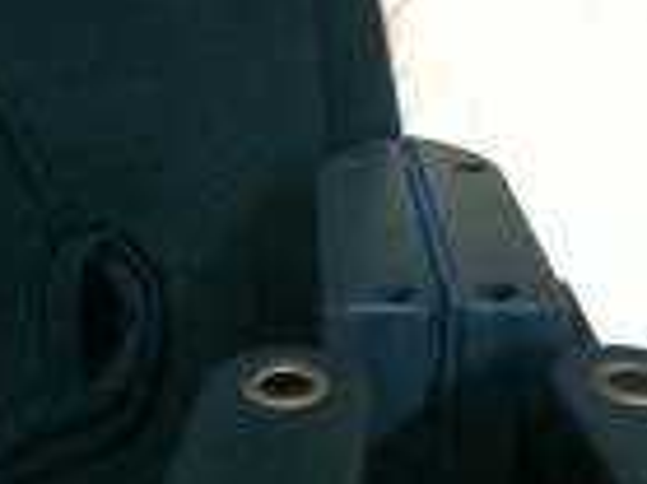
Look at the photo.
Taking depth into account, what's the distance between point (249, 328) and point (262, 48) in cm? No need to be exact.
3 cm
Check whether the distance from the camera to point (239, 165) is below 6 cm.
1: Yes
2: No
2
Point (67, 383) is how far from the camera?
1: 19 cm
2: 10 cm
2
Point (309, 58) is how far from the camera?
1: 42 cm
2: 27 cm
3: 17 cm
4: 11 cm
4
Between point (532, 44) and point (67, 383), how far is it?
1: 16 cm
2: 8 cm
2
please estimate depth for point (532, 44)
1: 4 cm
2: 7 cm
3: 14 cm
3
